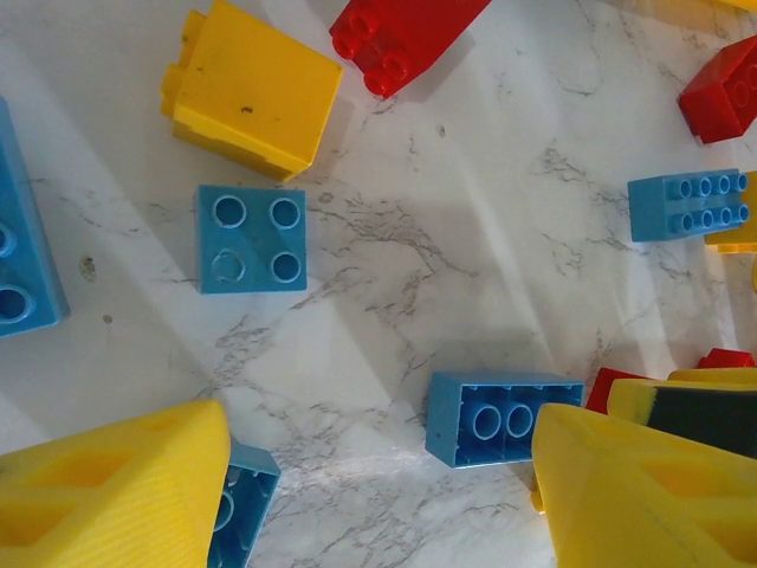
1. In image terms, which way, right or left, should the gripper shift to go from the studded blue brick near column 679, row 206 over to the tipped-over yellow brick near column 248, row 94? Format: JSON
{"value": "left"}
2. If you read the photo like a line of Hebrew text, does the studded blue brick near column 679, row 206 come after or before the middle? Format: JSON
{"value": "before"}
3. If the true camera distance of the tipped-over yellow brick near column 248, row 94 were mistakenly recorded as the distance of the studded blue brick near column 679, row 206, would the recorded value for the studded blue brick near column 679, row 206 be too low or too high? Format: JSON
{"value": "too low"}
4. In a camera coordinate system whose z axis points into the scene, would the studded blue brick near column 679, row 206 sit at a higher z than the tipped-over yellow brick near column 248, row 94? Format: JSON
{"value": "yes"}
